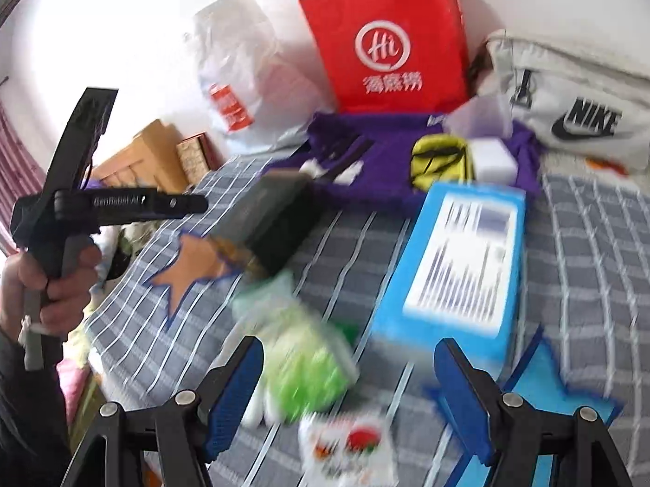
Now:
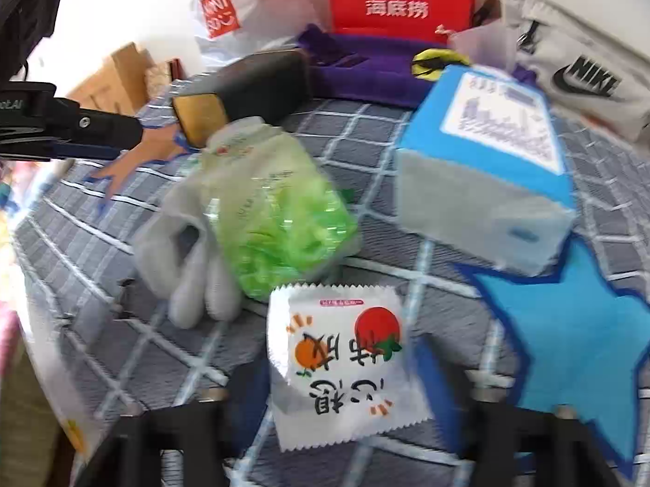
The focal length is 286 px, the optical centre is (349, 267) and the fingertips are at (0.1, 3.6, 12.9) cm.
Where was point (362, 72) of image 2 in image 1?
[362, 188]
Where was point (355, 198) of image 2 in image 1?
[359, 333]
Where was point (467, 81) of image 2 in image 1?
[445, 211]
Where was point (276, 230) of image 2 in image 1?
[301, 383]
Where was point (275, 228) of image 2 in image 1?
[300, 381]
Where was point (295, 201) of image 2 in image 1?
[309, 365]
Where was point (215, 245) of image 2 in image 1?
[267, 383]
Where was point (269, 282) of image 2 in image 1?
[300, 411]
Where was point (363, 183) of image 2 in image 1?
[366, 319]
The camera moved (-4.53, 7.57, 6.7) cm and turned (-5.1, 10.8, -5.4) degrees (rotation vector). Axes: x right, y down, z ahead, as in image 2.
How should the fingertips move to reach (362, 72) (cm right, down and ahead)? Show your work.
Match in image 1: (362, 188)
Lens distortion: too large to triangulate
Estimated depth ≈ 23.1 cm
Right of the camera ≈ 1.3 cm
Down from the camera ≈ -19.0 cm
From the fingertips = (right, down, depth) − fingertips = (1.3, -19.0, 23.1) − (0.1, 3.6, 12.9) = (1.2, -22.6, 10.2) cm
Between the fingers? no
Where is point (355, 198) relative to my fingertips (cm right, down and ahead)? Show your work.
Match in image 1: (359, 333)
Lens distortion: small
Without the rotation = (359, 333) rotated by (5.1, -10.8, 5.4) degrees = (300, 305)
Parallax in y = 305 − 198 = 107 px
Pixels from centre = 305 − 267 = 38 px
Depth = (focal length × move down − pixels from centre × move ahead) / parallax = (286 × 7.57 − 38 × 6.7) / 107 = (2165.02 − 254.6) / 107 = 1910.42 / 107 = 17.9 cm
Right of the camera = (x − centre x) × depth / focal length = (355 − 349) × 17.9 / 286 = 0.4 cm
Down from the camera = (y − centre y) × depth / focal length = (198 − 267) × 17.9 / 286 = -4.3 cm
From the fingertips = (right, down, depth) − fingertips = (0.4, -4.3, 17.9) − (0.1, 3.6, 12.9) = (0.3, -7.9, 5.0) cm
Between the fingers? no
